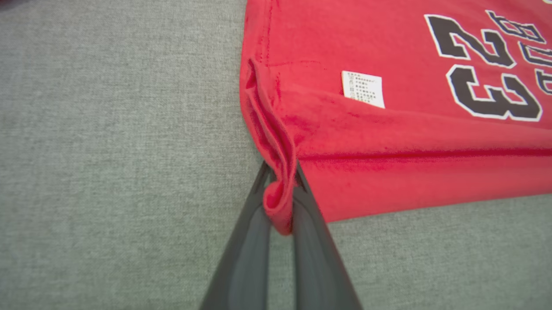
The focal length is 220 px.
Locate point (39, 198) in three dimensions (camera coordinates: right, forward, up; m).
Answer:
(-0.107, 0.091, -0.020)

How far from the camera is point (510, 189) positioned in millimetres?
132

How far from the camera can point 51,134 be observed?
0.325ft

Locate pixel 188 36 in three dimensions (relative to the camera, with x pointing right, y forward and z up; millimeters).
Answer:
(-52, 125, 72)

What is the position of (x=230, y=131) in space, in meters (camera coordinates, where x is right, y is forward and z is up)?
(-0.024, 0.113, 0.013)

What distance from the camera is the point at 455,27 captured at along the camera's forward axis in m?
0.169

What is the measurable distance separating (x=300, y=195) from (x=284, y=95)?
0.186ft

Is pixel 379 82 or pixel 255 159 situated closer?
pixel 255 159

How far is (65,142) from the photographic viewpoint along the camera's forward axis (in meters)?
0.099

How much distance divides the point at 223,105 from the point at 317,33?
0.083 metres

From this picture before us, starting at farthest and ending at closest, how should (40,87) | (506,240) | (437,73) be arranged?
(437,73), (506,240), (40,87)

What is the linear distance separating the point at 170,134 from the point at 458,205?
0.549 ft

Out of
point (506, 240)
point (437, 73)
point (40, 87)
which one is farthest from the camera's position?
point (437, 73)

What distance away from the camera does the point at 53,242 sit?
0.089 m

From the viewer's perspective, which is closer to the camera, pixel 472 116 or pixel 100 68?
pixel 100 68

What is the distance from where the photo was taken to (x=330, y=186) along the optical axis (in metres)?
0.111

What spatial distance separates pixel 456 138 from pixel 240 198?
0.129 metres

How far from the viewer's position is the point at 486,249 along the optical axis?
0.402 ft

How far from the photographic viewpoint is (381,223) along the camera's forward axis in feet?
0.380

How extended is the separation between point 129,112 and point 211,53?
56 mm

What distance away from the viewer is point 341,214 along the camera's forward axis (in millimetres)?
111

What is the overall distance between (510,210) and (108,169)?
231 mm

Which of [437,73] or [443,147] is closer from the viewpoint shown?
[443,147]
